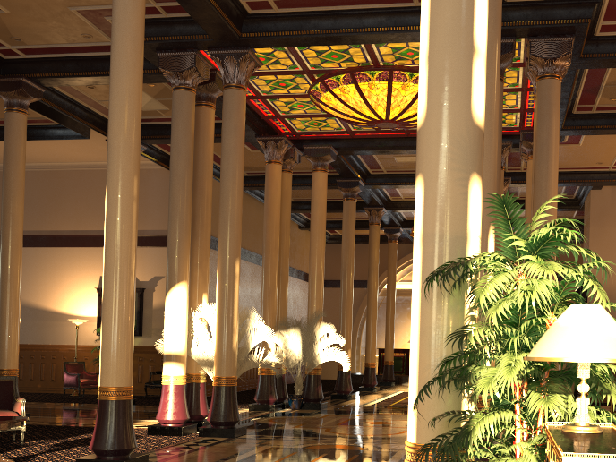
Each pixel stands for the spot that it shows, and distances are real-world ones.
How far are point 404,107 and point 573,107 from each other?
3655 mm

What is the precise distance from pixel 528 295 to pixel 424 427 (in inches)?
41.5

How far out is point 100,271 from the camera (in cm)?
2196

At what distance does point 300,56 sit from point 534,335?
1077 centimetres

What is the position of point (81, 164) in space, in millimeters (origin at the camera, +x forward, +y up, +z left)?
(22524, 1731, 6127)

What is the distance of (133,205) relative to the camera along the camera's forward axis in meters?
8.98

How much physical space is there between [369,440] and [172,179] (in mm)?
5081

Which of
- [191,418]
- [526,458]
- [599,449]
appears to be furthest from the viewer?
[191,418]

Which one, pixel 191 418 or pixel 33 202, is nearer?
pixel 191 418

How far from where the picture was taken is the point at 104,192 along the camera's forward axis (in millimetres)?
22280

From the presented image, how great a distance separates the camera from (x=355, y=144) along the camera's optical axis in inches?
716

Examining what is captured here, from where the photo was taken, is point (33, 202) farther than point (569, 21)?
Yes

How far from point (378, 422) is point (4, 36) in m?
9.01

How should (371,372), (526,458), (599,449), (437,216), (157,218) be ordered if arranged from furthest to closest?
(371,372)
(157,218)
(437,216)
(526,458)
(599,449)

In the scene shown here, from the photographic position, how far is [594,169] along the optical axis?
20.2 metres

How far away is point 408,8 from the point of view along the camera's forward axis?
1139 cm

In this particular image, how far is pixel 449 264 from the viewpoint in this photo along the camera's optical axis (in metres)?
3.68

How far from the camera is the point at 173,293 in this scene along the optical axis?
484 inches

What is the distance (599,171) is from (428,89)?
17701 mm

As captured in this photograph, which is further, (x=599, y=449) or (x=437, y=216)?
(x=437, y=216)

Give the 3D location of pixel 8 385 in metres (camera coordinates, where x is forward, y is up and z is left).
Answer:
(11.09, -2.16, 4.10)

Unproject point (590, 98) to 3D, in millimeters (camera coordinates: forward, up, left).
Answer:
(14801, 2508, -5331)

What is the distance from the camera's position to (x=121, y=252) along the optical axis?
8839 millimetres
